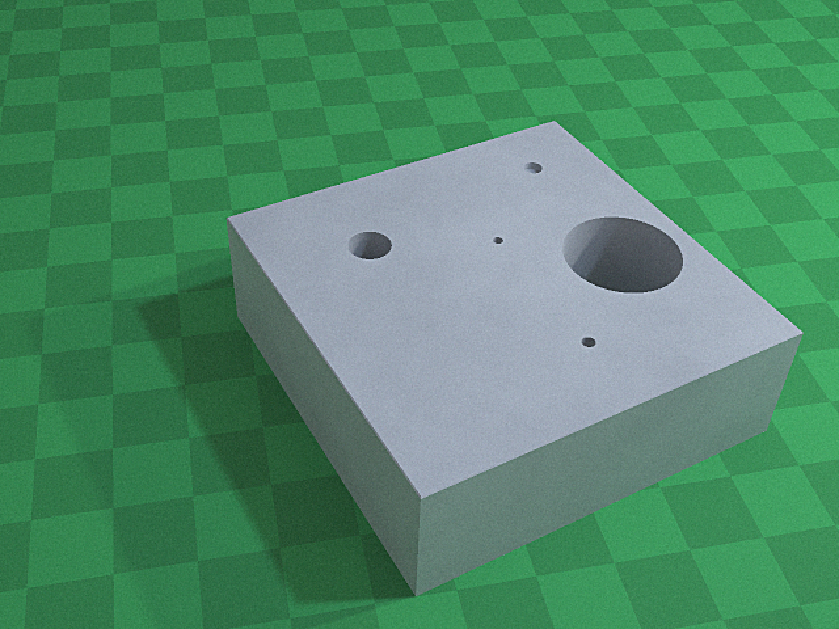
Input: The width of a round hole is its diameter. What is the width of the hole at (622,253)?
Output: Around 2 in
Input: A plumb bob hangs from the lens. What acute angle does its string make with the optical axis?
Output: Around 47 deg
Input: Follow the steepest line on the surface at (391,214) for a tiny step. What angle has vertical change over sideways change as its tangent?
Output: Around 0 deg
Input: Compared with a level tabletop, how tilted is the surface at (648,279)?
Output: Around 90 deg
